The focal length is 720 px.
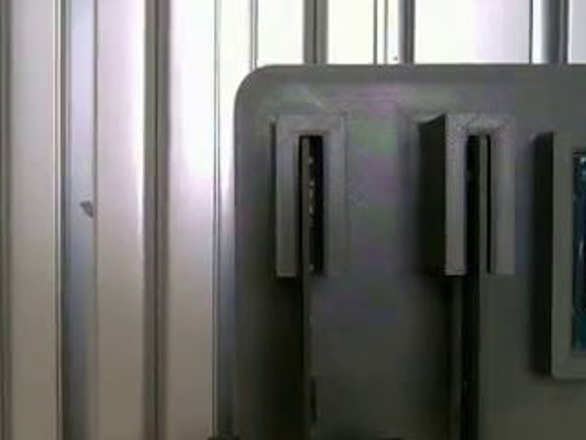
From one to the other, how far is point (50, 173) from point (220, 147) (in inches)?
1.75

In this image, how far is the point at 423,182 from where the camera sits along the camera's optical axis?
0.574ft

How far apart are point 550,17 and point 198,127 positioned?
0.313ft

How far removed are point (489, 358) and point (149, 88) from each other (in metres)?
0.109

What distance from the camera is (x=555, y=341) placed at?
171 millimetres

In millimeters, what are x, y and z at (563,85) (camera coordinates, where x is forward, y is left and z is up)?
(181, -66, 33)

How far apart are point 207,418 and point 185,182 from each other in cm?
6.1

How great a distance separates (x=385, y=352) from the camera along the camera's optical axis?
178 mm

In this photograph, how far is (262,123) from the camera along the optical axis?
0.176 m

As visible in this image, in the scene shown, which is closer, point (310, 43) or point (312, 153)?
point (312, 153)

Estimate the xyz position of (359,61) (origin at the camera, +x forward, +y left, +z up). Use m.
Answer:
(0.186, -0.017, 0.040)

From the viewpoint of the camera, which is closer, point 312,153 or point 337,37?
point 312,153

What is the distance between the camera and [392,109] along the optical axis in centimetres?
17.7

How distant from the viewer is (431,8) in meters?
0.187

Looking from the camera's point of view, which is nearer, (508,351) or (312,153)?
(312,153)

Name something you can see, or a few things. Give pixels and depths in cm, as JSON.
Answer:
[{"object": "grey slotted holder", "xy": [379, 255], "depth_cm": 17.7}, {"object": "thin edge-on ram stick", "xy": [306, 208], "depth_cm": 15.4}]

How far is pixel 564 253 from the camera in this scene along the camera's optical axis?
0.170 m

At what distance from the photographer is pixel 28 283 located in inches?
7.19
